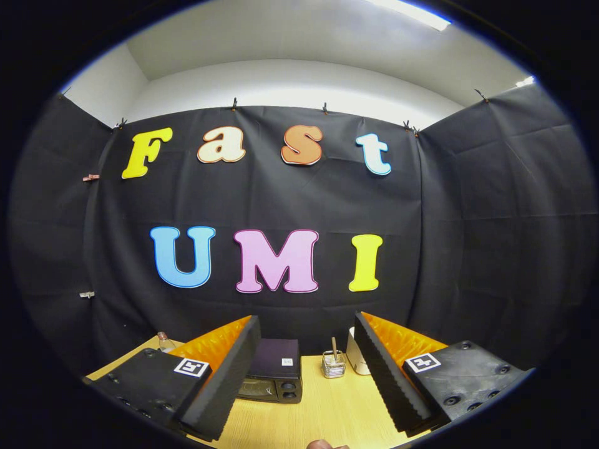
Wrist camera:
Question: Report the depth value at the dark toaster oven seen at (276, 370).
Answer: Roughly 41.6 cm.

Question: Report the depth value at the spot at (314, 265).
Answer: Roughly 88.7 cm.

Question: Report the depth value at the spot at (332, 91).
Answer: Roughly 103.4 cm.

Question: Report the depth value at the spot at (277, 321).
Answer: Roughly 83.3 cm.

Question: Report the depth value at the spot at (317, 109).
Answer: Roughly 98.1 cm.

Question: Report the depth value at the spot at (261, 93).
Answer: Roughly 97.3 cm.

